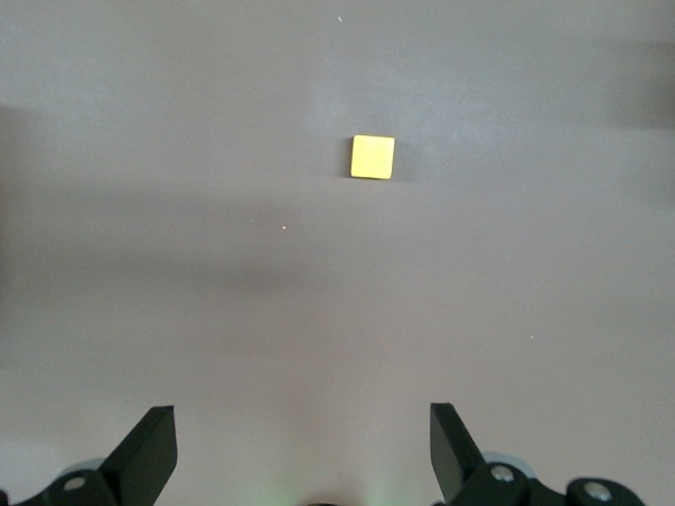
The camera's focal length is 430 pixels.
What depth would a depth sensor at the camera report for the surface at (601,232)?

About 59.3 cm

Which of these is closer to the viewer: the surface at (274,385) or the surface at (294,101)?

The surface at (294,101)

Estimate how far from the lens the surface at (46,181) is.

About 58.8 cm

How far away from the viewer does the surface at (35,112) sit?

About 56.7 cm

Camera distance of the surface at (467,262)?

About 60.6 cm

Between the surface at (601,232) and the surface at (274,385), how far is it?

About 51.4 cm

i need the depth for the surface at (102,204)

About 59.4 cm

